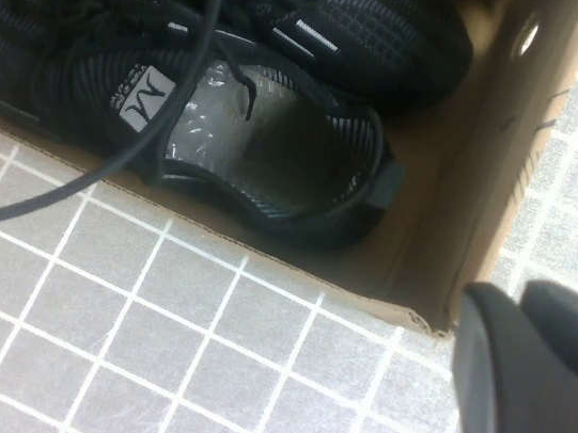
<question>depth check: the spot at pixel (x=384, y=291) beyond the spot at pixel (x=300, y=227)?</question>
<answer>Yes</answer>
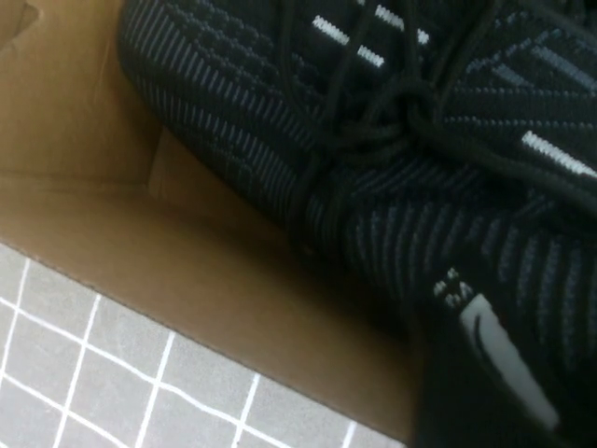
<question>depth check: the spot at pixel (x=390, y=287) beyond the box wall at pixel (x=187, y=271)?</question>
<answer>No</answer>
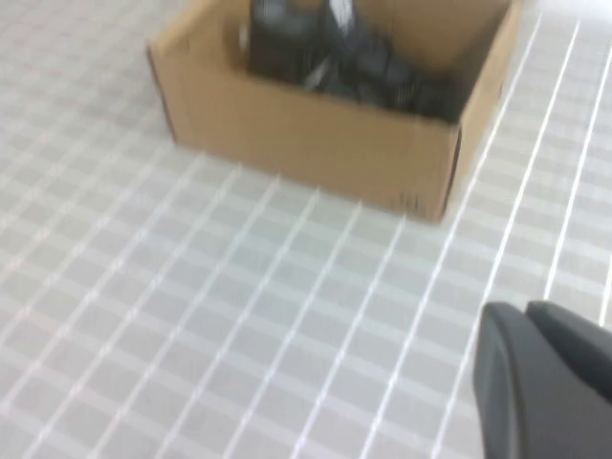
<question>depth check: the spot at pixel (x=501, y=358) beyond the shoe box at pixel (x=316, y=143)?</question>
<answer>No</answer>
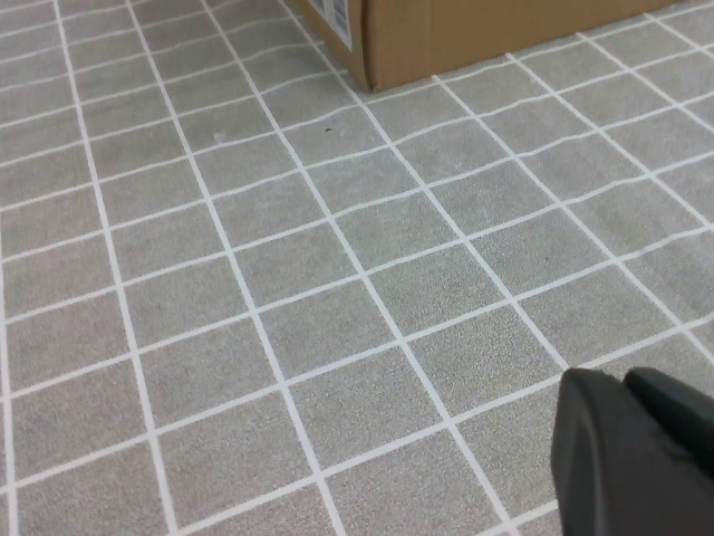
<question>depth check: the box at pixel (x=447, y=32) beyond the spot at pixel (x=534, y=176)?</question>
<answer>Yes</answer>
